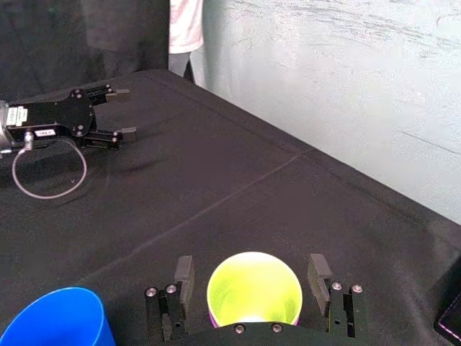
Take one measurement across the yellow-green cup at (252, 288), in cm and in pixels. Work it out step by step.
True span ~ 6.8 cm
Edge pixels: (207, 290), (300, 287)
Apparent span = sqrt((300 - 207)**2 + (290 - 287)**2) = 93 px
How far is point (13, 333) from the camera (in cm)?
18.9
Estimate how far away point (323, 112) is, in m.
0.779
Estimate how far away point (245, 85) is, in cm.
101.3
